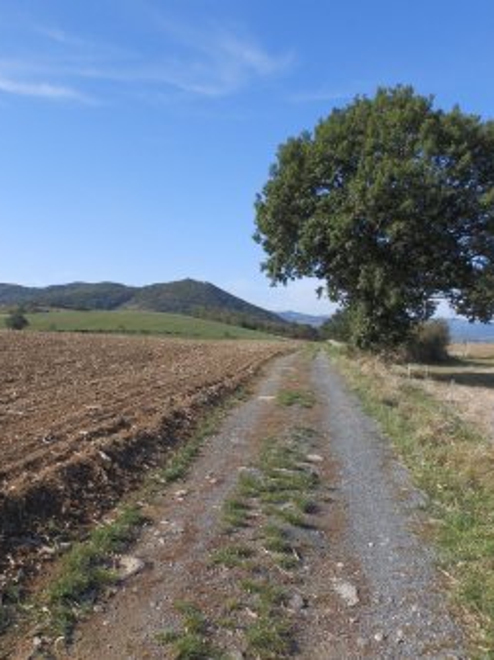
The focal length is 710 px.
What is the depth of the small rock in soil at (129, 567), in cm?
683.0
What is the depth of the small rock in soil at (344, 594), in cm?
645.3
